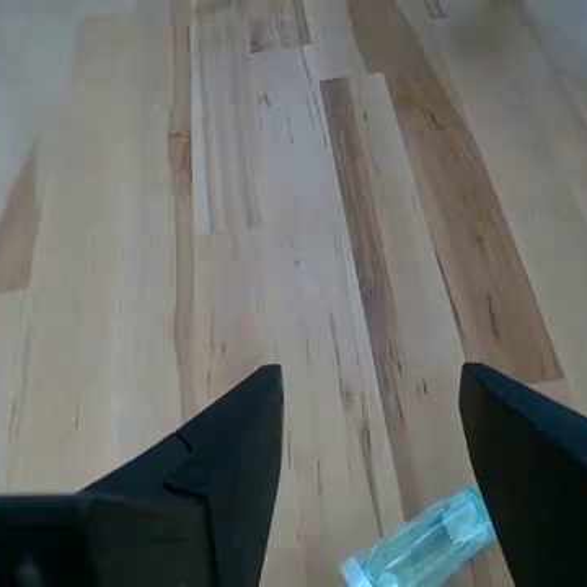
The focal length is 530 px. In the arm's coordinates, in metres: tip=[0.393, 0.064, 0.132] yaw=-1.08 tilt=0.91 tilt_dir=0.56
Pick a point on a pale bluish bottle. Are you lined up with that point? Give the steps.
Pale bluish bottle: at (414, 556)
Spot straight below the gripper: (383, 502)
Offset right in the image ≈ 0.012 m
Offset up in the image ≈ -0.022 m
Image right, in the arm's axes = (cos(yaw), sin(yaw)) = (cos(-1.08), sin(-1.08)) = (0.471, -0.882)
Image up, in the arm's axes = (-sin(yaw), cos(yaw)) = (0.882, 0.471)
Move = offset right × image right + offset up × image up = 0.012 × (0.471, -0.882) + (-0.022) × (0.882, 0.471) = (-0.014, -0.021) m
Goal = tip + move = (0.393, 0.064) + (-0.014, -0.021) = (0.379, 0.043) m
Length of the move = √((-0.014)² + (-0.021)²) = 0.025 m
Lined up (within 0.02 m)? 0.025 ≥ 0.02, so no
